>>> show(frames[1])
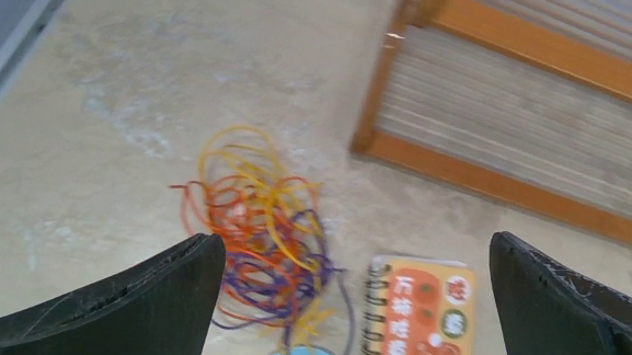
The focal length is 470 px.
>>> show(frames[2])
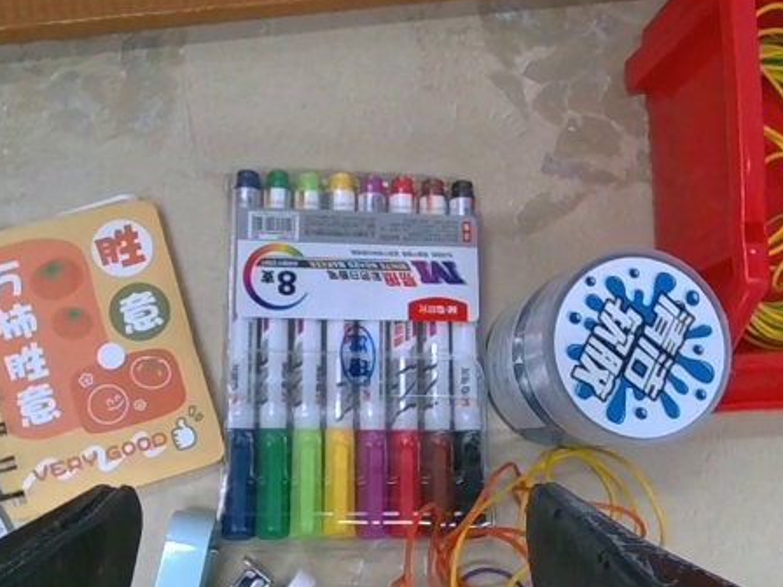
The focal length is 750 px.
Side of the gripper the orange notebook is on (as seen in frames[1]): right
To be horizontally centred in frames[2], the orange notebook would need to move right.
